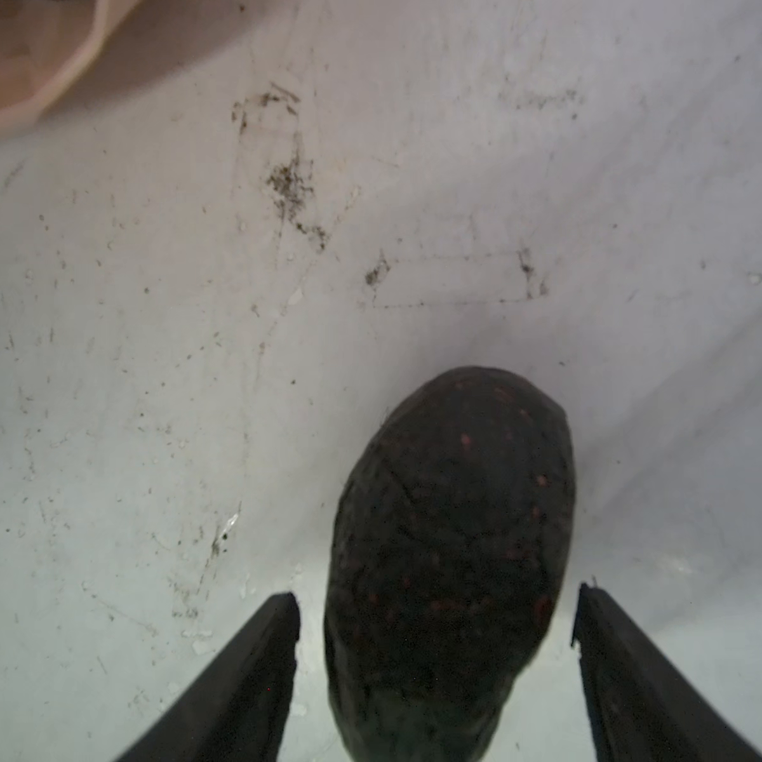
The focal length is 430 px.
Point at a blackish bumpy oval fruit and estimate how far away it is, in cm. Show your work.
Location: (459, 496)
Edges: (332, 555), (561, 580)
Size in pixels = √((561 - 332)² + (580 - 555)²) = 230 px
Real size ≈ 4.8 cm
Distance = focal length × real size / size in pixels = 430 × 4.8 / 230 = 9.0 cm
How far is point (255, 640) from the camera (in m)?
0.079
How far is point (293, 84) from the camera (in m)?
0.126
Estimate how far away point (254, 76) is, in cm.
12.8
